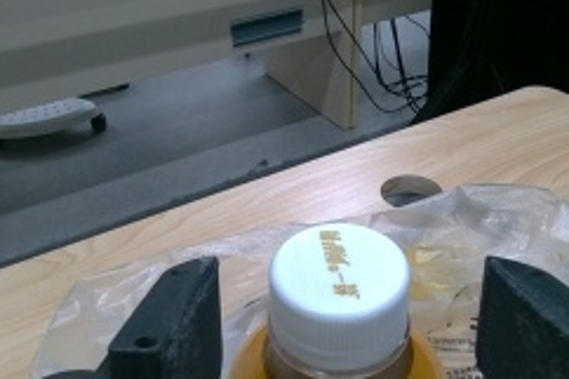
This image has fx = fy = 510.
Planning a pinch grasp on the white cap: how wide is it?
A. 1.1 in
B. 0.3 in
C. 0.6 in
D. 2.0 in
A
